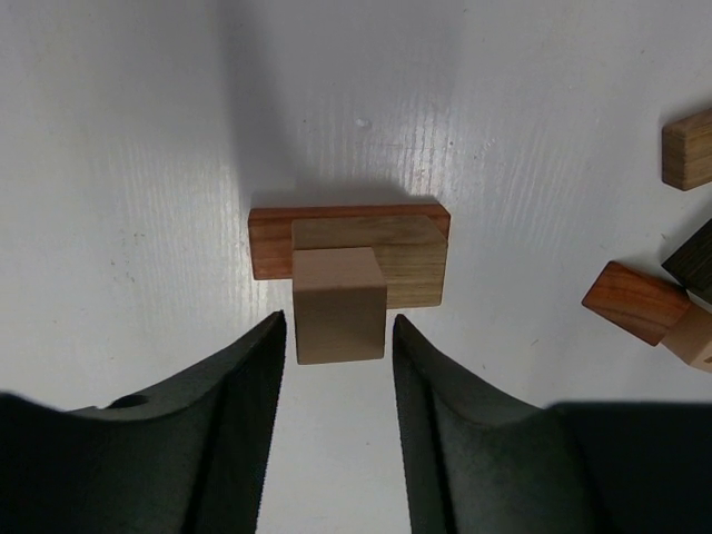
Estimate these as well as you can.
<question>Taking the tan wood block at (688, 136) as the fixed target, in which direction, right or left, must the small tan cube at (339, 294) travel within the frame?</question>
<answer>right</answer>
<question>To reach the small tan cube at (339, 294), which vertical direction in the picture must the tan wood block at (688, 136) travel?</question>
<answer>down</answer>
